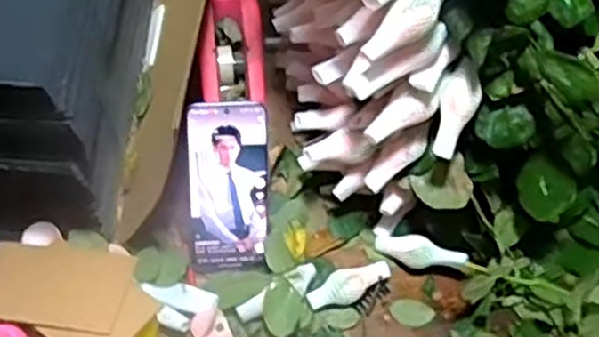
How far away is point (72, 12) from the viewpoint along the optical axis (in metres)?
0.54

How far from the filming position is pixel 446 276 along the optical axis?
694mm

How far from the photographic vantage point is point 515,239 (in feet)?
2.30

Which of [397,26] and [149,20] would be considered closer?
[397,26]

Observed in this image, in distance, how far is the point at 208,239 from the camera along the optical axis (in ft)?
2.17

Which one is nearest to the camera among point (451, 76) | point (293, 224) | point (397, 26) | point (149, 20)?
point (397, 26)

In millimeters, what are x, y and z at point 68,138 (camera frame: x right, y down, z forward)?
(-182, -24, 545)

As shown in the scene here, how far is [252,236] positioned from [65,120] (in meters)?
0.22

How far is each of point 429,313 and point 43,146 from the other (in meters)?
0.37

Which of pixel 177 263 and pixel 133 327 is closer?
pixel 133 327

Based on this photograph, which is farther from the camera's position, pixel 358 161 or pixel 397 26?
pixel 358 161

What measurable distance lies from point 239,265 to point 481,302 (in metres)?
0.22

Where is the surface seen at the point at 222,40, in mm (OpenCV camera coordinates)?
(-79, -131, 726)

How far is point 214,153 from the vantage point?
0.64 meters

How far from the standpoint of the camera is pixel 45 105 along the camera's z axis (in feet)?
1.67

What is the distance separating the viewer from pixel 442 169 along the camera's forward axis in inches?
25.56

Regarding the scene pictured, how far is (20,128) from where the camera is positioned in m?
0.54

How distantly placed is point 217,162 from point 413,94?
0.18 m

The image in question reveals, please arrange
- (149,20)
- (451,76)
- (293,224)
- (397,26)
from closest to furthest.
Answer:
1. (397,26)
2. (451,76)
3. (293,224)
4. (149,20)

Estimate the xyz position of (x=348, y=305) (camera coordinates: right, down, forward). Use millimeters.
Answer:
(44, 126, 656)

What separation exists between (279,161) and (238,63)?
0.11 metres

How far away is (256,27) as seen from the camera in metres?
0.73

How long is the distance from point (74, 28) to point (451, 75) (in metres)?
0.31
